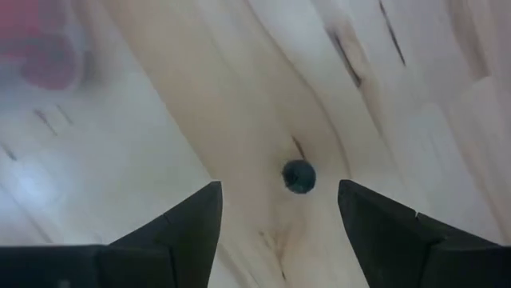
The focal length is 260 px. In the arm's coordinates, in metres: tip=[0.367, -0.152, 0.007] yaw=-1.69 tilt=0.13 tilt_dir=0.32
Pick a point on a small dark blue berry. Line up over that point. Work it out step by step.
Small dark blue berry: at (299, 176)
Spot straight below the gripper: (280, 178)
Offset right in the picture ≈ 0.008 m
Offset up in the picture ≈ 0.003 m
Picture right, in the arm's axes = (cos(yaw), sin(yaw)) = (cos(-1.69), sin(-1.69)) = (-0.119, -0.993)
Picture up, in the arm's axes = (-sin(yaw), cos(yaw)) = (0.993, -0.119)
Move = offset right × picture right + offset up × picture up = 0.008 × (-0.119, -0.993) + 0.003 × (0.993, -0.119) = (0.002, -0.008) m
Target = tip + move = (0.367, -0.152) + (0.002, -0.008) = (0.369, -0.160) m
Distance to move = √(0.002² + (-0.008)²) = 0.008 m
Lined up already (within 0.02 m)? 0.008 < 0.02, so yes
